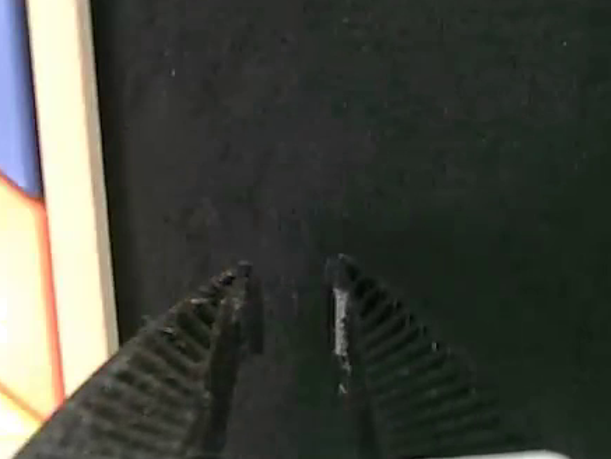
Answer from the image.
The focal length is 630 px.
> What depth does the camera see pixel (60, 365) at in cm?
15.0
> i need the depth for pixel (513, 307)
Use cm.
15.2
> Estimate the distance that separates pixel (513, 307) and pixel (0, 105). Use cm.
12.9
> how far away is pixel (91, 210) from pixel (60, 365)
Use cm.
3.7
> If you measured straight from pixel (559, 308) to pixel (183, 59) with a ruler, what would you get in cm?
10.8
